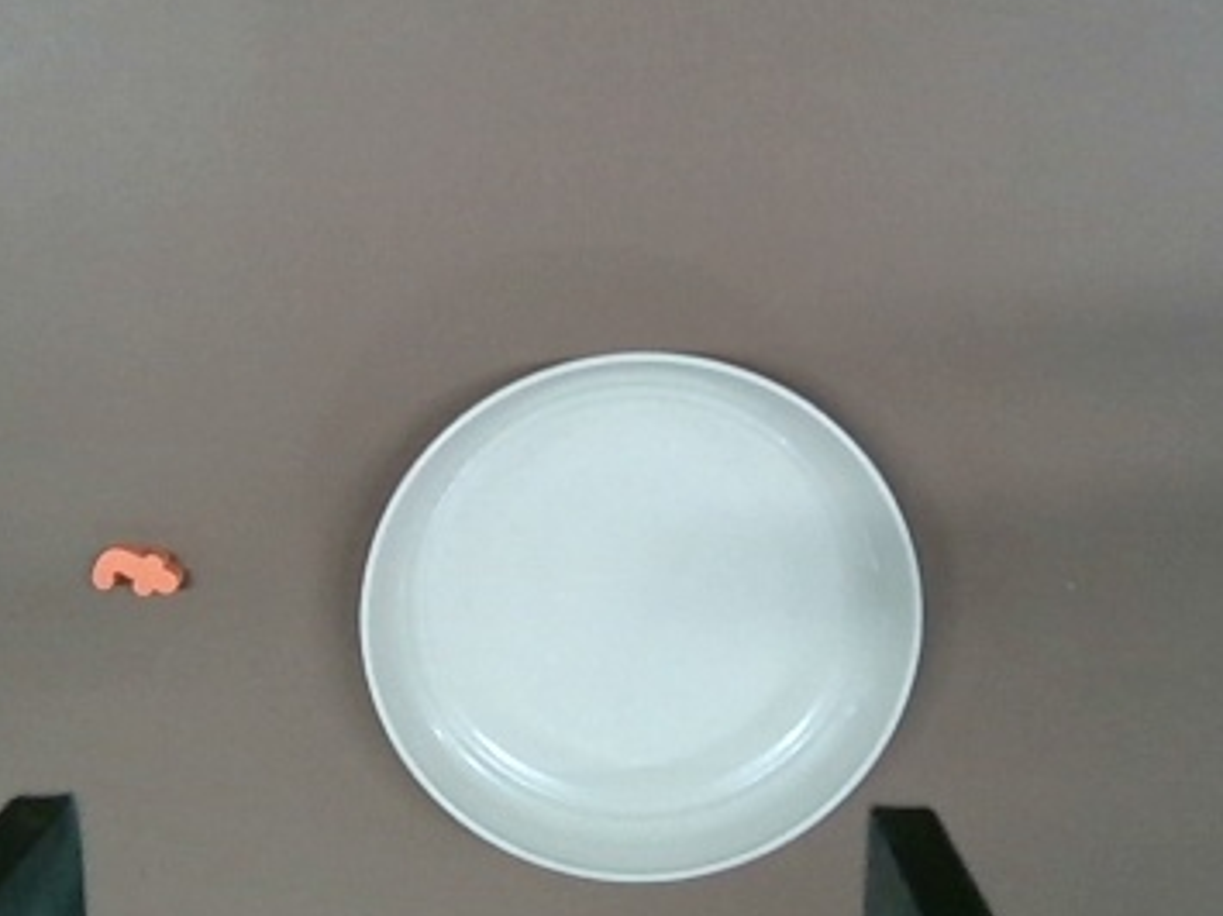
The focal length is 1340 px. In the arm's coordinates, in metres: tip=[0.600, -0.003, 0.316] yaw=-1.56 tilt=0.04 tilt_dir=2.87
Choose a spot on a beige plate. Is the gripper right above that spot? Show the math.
Beige plate: at (642, 614)
Going straight down, the gripper lands at: (543, 387)
Error right in the image ≈ 0.034 m
Error up in the image ≈ -0.087 m
Image right, in the arm's axes = (cos(yaw), sin(yaw)) = (cos(-1.56), sin(-1.56)) = (0.011, -1.000)
Image up, in the arm's axes = (-sin(yaw), cos(yaw)) = (1.000, 0.011)
Move = error right * image right + error up * image up = 0.034 * (0.011, -1.000) + (-0.087) * (1.000, 0.011) = (-0.087, -0.035) m
Goal = tip + move = (0.600, -0.003) + (-0.087, -0.035) = (0.513, -0.038) m
Length of the move = sqrt((-0.087)^2 + (-0.035)^2) = 0.094 m
Lined up (within 0.02 m)? 0.094 >= 0.02, so no
